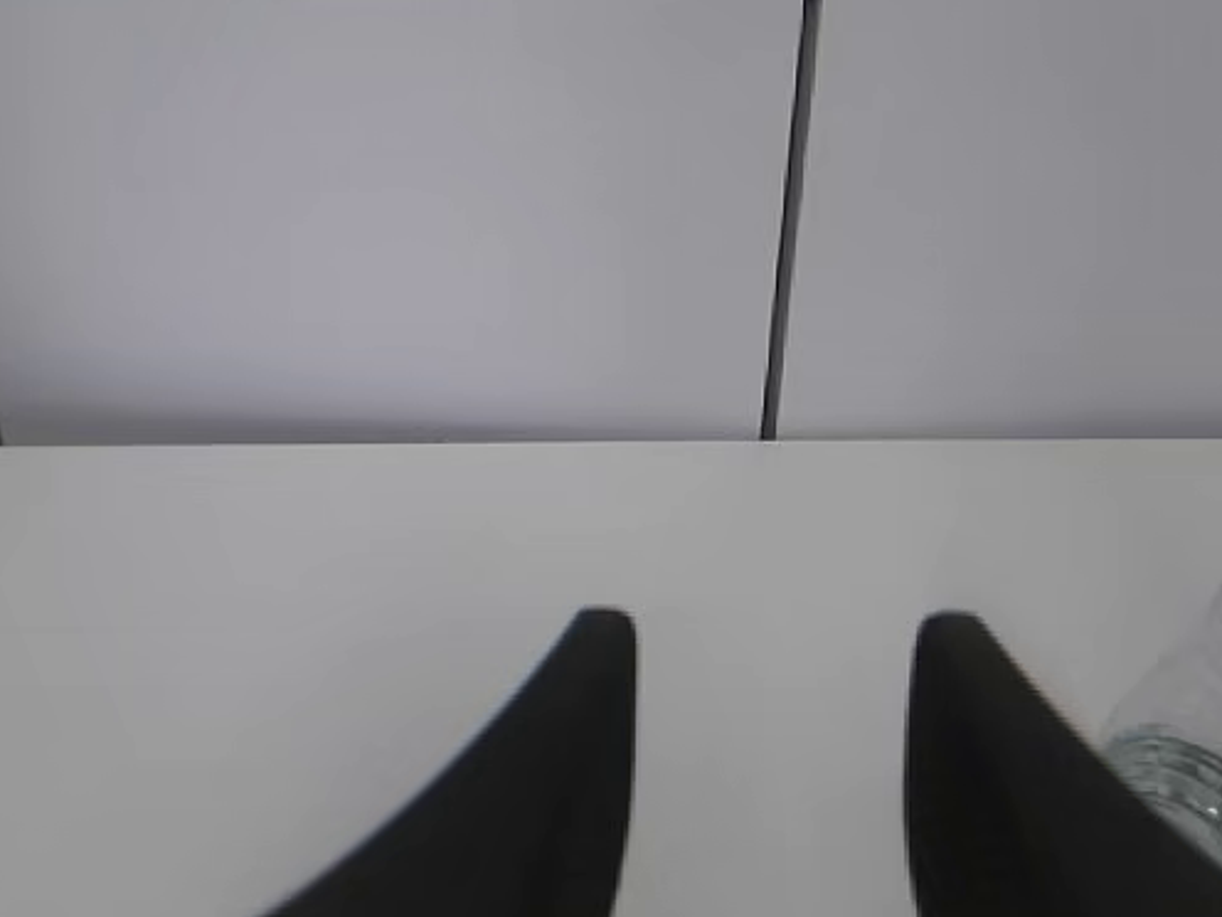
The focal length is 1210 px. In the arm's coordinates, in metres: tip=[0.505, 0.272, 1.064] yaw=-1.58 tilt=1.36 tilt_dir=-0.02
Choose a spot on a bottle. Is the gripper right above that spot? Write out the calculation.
Bottle: pixel (1220, 721)
Going straight down, the gripper lands: below the picture
Offset right in the picture: about 0.128 m
Offset up in the picture: about 0.141 m
Picture right, in the arm's axes = (cos(yaw), sin(yaw)) = (cos(-1.58), sin(-1.58)) = (-0.009, -1.000)
Picture up, in the arm's axes = (-sin(yaw), cos(yaw)) = (1.000, -0.009)
Move = offset right * picture right + offset up * picture up = 0.128 * (-0.009, -1.000) + 0.141 * (1.000, -0.009) = (0.140, -0.129) m
Goal = tip + move = (0.505, 0.272) + (0.140, -0.129) = (0.645, 0.143) m
Distance to move = sqrt(0.140^2 + (-0.129)^2) = 0.190 m
Lined up (within 0.02 m)? 0.190 >= 0.02, so no
